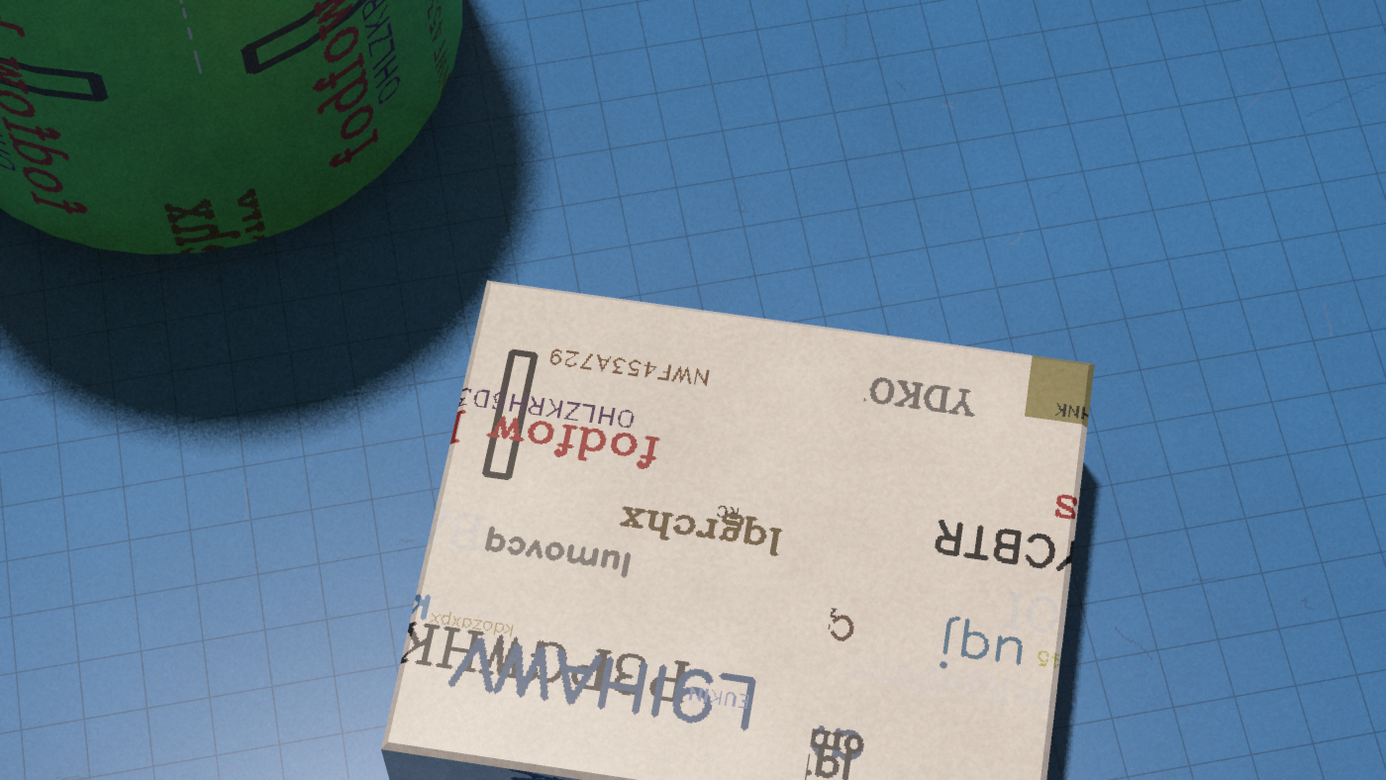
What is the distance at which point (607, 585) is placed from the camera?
39.0cm

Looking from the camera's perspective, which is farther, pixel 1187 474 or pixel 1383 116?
pixel 1383 116

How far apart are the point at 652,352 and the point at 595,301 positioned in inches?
0.44

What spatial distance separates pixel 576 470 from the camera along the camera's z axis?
1.307ft

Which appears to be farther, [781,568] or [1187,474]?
[1187,474]

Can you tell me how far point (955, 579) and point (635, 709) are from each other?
0.147 feet

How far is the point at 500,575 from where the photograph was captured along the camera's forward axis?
39.1 cm

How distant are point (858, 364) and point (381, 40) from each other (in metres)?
0.081

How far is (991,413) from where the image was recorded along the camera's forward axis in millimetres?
402

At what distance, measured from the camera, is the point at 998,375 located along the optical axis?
1.327ft

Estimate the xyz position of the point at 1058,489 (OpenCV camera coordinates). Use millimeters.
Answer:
(48, 13, 396)

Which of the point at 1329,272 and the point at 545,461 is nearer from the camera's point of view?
the point at 545,461

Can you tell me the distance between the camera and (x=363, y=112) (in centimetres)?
42.9

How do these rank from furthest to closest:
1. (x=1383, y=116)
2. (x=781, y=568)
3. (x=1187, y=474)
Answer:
(x=1383, y=116) → (x=1187, y=474) → (x=781, y=568)

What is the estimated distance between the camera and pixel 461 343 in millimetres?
438

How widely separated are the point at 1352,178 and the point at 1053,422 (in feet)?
0.257

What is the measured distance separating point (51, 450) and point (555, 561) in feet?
0.275

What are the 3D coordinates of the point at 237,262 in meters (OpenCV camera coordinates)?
(-0.067, -0.019, 0.445)

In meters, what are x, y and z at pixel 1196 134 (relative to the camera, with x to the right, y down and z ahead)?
(0.075, -0.038, 0.454)

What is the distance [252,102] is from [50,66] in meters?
0.028

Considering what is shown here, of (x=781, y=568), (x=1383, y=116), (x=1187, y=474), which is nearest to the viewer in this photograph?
(x=781, y=568)

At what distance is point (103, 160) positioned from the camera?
0.417 m

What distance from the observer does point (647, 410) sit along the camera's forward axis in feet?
1.321
